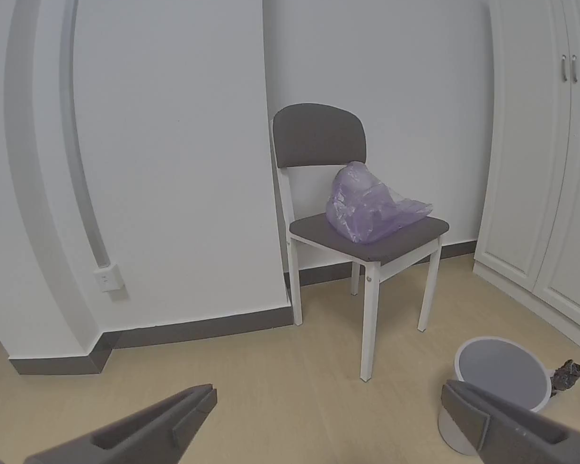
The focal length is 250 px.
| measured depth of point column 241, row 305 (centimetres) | 89.5 |
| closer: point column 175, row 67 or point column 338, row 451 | point column 338, row 451 |
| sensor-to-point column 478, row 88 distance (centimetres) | 103.2 |
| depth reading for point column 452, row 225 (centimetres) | 128.0 |
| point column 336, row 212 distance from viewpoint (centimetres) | 59.6 |
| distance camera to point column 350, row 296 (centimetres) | 107.3 |
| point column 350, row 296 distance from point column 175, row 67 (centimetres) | 109.4 |
